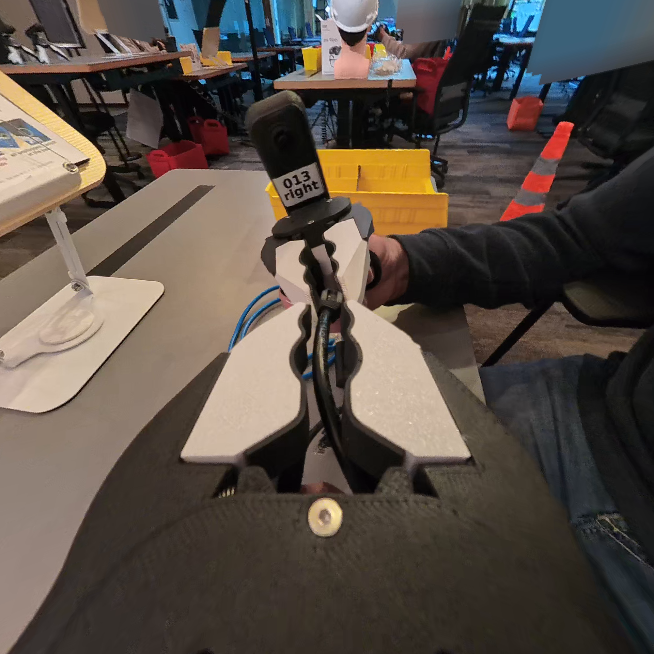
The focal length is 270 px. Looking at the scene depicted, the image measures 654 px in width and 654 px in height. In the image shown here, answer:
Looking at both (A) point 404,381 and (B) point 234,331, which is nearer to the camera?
(A) point 404,381

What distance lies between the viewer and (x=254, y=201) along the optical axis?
2.134 feet

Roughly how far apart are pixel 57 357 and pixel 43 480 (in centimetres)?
16.0

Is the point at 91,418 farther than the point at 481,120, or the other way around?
the point at 481,120

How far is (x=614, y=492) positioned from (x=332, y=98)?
1.919 meters

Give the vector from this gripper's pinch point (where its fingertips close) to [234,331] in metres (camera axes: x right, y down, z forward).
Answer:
(-0.122, 0.016, 0.220)

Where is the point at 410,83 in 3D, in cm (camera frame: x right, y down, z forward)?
(42.5, -122.9, 138.8)

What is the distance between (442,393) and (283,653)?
0.202 feet

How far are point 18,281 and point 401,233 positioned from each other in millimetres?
650

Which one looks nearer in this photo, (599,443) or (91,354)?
(599,443)

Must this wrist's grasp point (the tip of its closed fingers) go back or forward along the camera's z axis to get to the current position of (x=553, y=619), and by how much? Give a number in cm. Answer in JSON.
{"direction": "back", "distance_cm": 10.4}

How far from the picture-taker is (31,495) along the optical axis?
0.246 m

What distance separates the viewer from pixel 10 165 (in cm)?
28.2

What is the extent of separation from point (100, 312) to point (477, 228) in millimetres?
517

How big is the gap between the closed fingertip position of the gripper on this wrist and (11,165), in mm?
387

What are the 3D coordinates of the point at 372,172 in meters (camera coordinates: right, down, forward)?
(0.097, -0.327, 0.582)

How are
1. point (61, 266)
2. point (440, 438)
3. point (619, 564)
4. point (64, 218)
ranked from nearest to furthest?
point (440, 438) < point (619, 564) < point (64, 218) < point (61, 266)

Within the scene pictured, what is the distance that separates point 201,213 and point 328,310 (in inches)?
24.07

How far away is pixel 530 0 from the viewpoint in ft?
15.024

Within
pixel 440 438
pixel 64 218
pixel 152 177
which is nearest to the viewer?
pixel 440 438

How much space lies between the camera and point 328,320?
0.416ft

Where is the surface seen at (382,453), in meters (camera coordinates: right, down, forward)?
(0.013, 0.030, 0.066)

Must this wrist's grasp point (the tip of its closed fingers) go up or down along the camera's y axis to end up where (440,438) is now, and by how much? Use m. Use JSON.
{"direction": "down", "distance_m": 0.037}

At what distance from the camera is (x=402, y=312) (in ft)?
1.266

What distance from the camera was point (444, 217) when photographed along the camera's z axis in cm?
43.2

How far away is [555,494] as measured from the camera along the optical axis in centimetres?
26.9

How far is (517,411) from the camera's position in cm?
32.8
